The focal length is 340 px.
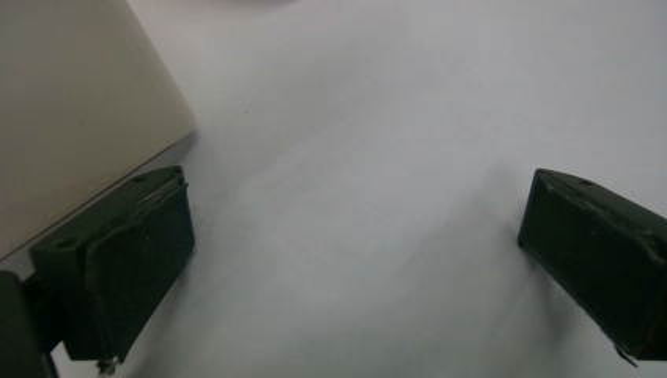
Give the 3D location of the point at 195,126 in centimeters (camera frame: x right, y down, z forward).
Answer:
(-4.4, -2.0, 10.9)

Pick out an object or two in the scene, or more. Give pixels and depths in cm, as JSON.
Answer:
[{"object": "open white cardboard box", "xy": [71, 101], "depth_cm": 7.3}]

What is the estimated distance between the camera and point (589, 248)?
0.066 metres

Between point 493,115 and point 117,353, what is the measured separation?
12.0 centimetres

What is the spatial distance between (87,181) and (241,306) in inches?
2.04

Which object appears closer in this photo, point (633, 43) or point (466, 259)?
point (466, 259)

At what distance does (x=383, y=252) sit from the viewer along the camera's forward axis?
95 mm

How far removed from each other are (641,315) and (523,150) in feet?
0.209

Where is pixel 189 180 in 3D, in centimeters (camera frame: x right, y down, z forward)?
(-4.3, -0.3, 10.2)

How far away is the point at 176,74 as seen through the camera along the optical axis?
117 millimetres

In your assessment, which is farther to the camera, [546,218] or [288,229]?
[288,229]

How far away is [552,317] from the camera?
86mm

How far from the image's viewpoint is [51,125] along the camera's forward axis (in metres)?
0.072

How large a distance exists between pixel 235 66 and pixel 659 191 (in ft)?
0.471

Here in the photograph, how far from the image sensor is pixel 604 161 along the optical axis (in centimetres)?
10.9

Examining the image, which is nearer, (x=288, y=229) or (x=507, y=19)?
(x=288, y=229)

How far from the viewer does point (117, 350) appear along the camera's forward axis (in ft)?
0.197

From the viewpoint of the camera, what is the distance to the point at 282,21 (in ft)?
0.421
